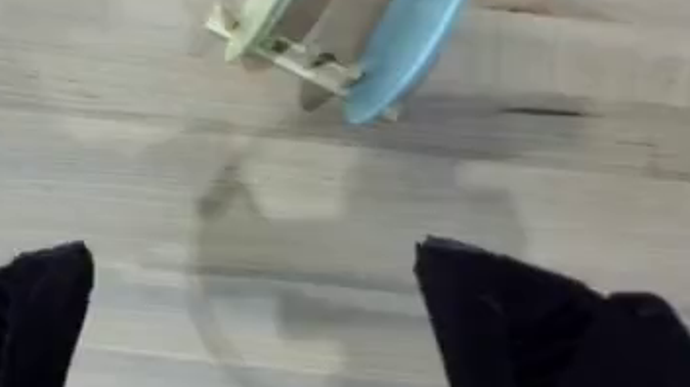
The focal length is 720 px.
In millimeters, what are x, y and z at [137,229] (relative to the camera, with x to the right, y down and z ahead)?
(-129, 23, 434)

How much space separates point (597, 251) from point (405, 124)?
0.14 meters

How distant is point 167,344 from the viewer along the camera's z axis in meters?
0.44

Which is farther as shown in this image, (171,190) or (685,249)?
(685,249)

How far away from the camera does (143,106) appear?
43.0 centimetres

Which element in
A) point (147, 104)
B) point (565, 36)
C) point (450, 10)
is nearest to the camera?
point (450, 10)

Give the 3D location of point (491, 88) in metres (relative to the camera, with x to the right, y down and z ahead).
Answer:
(0.088, -0.064, 0.456)

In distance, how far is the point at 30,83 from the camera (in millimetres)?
420

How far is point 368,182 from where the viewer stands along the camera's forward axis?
1.477ft

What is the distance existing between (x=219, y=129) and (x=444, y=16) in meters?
0.17

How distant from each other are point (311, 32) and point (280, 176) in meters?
0.09

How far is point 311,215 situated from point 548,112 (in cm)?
15.8

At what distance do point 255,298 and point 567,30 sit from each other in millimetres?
252

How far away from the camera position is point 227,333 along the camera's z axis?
1.459ft

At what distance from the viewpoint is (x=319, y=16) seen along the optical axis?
1.440ft

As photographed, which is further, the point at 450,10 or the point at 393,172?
the point at 393,172

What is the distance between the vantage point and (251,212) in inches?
17.40

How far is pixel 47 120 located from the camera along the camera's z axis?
16.64 inches

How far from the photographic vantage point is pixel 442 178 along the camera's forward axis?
456mm

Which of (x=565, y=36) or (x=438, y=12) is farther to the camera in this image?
(x=565, y=36)

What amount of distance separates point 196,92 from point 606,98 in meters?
0.25

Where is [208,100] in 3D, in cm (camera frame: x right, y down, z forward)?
(-8.4, -5.7, 43.5)

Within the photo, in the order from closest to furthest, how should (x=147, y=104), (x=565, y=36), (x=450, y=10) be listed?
1. (x=450, y=10)
2. (x=147, y=104)
3. (x=565, y=36)
